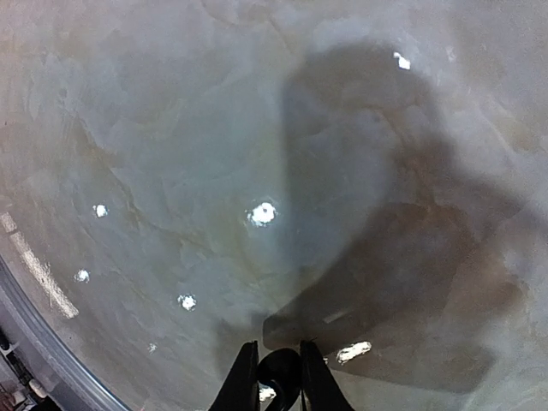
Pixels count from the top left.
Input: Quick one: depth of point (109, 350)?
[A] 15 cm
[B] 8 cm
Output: A
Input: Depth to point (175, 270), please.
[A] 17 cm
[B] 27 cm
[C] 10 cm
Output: C
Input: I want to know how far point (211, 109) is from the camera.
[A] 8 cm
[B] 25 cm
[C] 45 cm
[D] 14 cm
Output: A
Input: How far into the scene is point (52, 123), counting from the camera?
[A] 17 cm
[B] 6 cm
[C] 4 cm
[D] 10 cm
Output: D
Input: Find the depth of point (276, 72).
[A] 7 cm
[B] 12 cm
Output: A
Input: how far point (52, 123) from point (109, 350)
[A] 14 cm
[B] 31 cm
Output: A
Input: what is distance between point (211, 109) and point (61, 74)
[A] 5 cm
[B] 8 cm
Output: B
